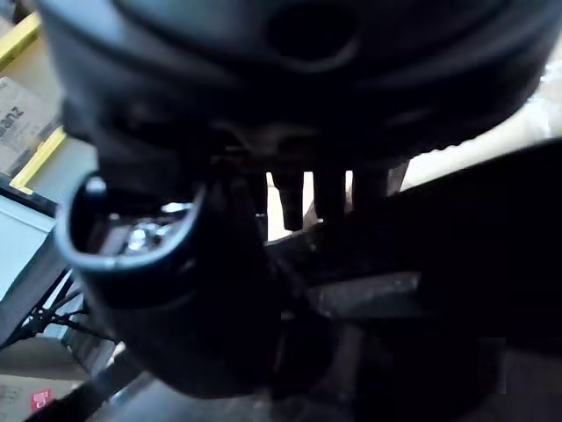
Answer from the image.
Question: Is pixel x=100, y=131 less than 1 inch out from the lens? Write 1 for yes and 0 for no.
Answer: 0

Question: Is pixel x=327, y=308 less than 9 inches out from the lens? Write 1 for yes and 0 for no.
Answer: 1

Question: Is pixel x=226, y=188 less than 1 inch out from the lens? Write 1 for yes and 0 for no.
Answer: 0

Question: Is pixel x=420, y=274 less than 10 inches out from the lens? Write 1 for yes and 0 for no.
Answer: 1

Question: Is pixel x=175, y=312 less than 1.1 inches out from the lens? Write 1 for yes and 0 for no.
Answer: 0

